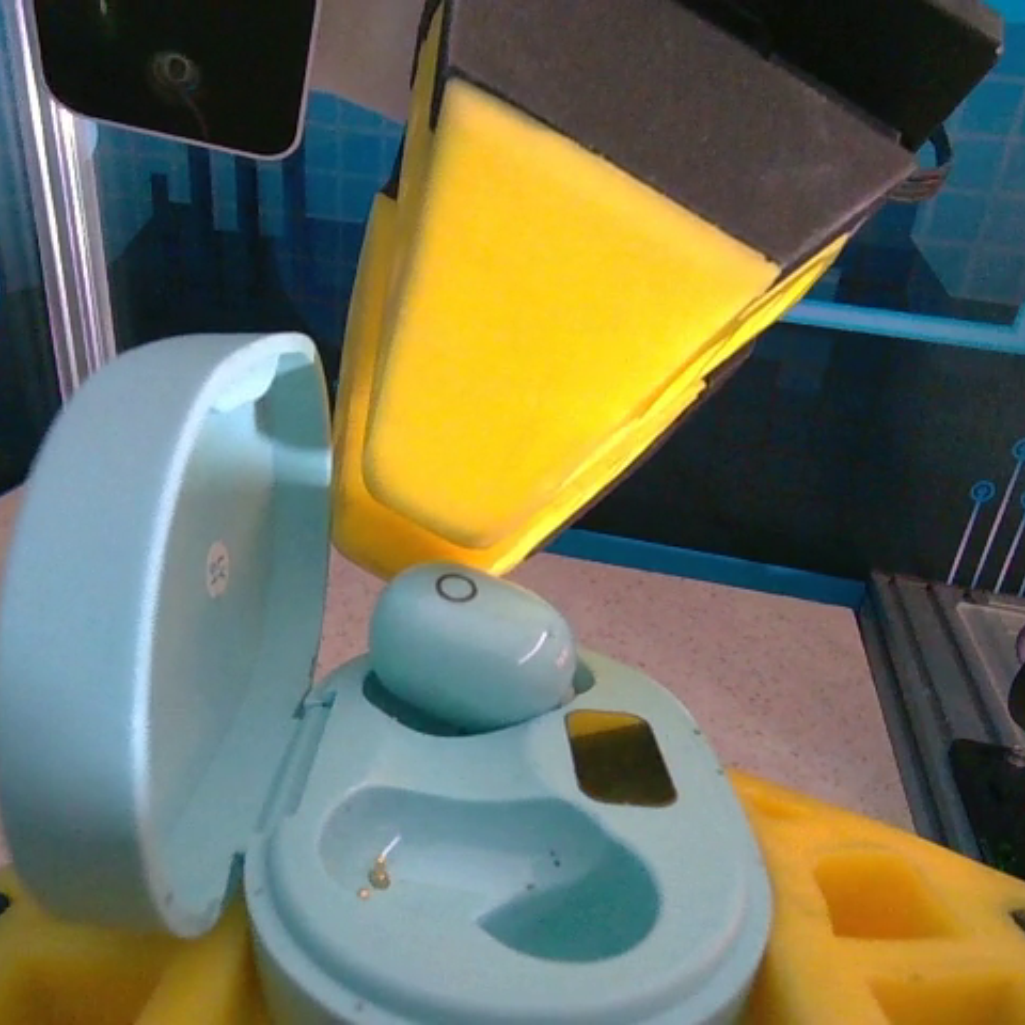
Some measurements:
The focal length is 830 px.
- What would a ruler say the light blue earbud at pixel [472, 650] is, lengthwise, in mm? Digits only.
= 21
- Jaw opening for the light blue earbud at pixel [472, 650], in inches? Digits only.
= 0.6
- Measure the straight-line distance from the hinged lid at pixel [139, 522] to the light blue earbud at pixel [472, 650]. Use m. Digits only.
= 0.037
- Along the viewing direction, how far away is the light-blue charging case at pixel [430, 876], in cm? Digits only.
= 6.6
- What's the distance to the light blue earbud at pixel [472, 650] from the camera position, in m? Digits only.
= 0.079
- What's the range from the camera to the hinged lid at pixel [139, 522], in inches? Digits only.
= 2.0
